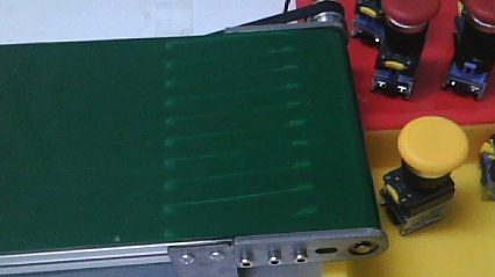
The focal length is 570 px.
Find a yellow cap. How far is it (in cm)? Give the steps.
Position in the image: (433, 144)
Edge pixels: (409, 121), (455, 167)
Span in pixels = sqrt((455 - 409)**2 + (167 - 121)**2) = 65 px
True span ~ 3.7 cm
Distance = focal length * true span / span in pixels = 570 * 3.7 / 65 = 32.4 cm
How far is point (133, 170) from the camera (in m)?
0.31
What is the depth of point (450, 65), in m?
0.42
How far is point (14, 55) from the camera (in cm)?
35.5
